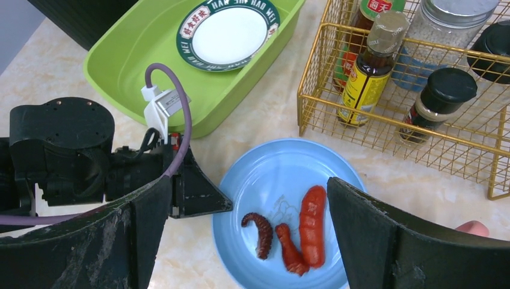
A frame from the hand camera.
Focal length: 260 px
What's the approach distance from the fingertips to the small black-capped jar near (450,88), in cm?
11.5 cm.
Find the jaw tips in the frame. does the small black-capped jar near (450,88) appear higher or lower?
Higher.
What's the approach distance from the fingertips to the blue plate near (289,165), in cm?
14.6 cm.
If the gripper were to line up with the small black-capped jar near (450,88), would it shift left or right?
Right.
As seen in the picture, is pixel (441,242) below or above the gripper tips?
Below.
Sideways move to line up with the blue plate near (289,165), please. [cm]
Right by 5.5 cm.
